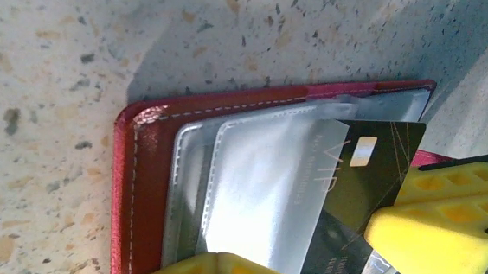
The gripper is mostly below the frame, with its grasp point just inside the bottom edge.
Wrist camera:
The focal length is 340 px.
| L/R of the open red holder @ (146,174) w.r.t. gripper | left |
